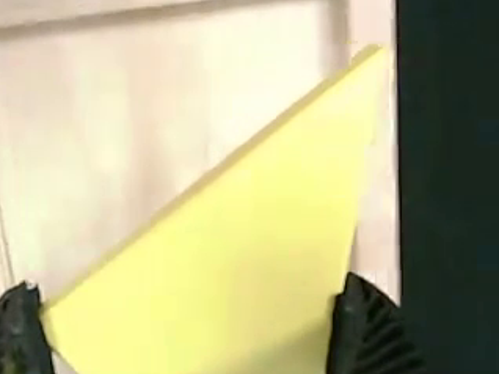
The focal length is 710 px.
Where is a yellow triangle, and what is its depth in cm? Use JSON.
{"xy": [223, 330], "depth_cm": 12.9}
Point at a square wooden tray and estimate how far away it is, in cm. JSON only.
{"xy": [65, 156], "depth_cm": 14.5}
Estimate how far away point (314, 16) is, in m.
0.15
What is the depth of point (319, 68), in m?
0.15
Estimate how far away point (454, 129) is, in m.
0.17
